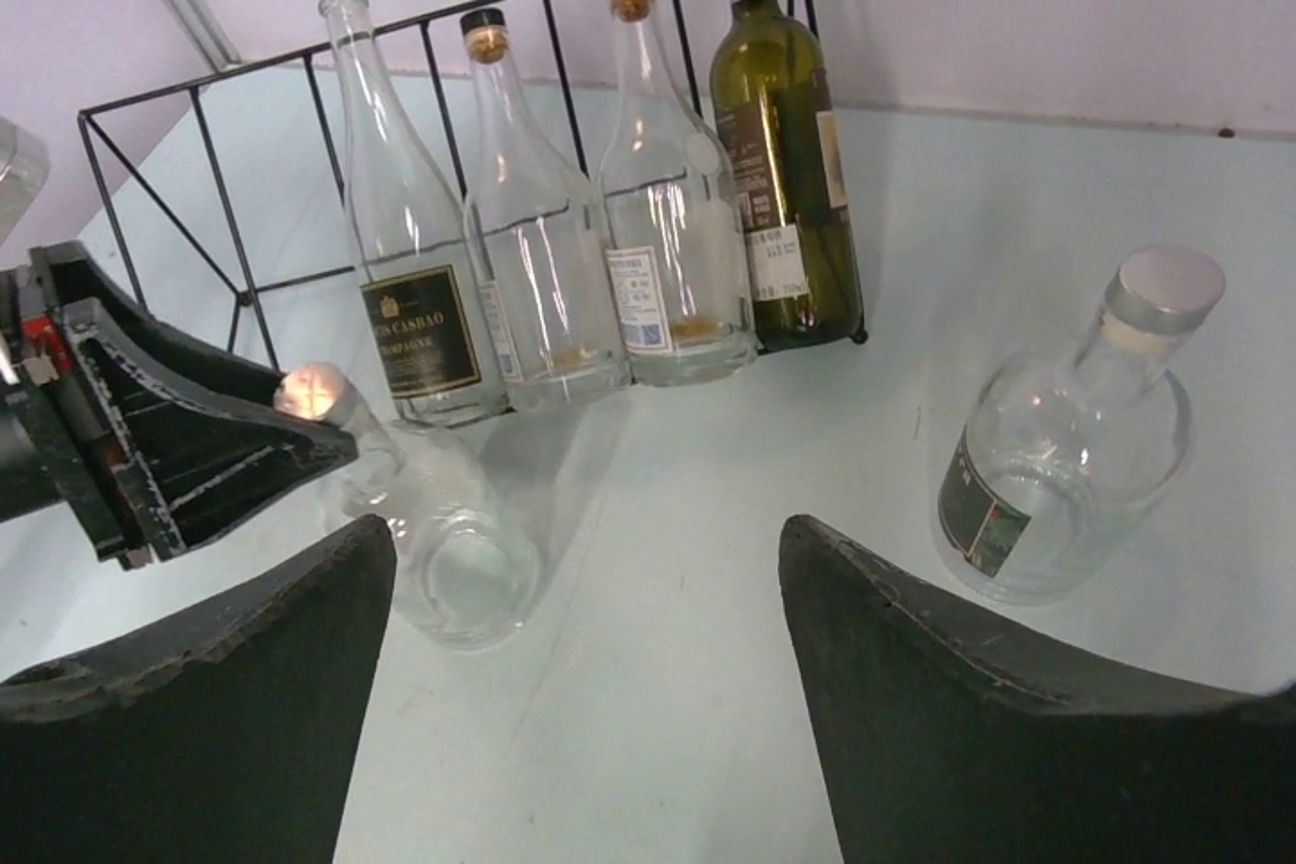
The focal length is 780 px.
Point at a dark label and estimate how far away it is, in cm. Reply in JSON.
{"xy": [418, 319], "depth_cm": 51.0}
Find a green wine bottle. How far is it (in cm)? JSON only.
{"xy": [773, 107], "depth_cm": 48.3}
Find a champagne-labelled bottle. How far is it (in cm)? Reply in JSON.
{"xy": [402, 206], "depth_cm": 50.8}
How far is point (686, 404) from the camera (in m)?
0.565
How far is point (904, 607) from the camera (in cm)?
9.3
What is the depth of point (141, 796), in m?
0.067
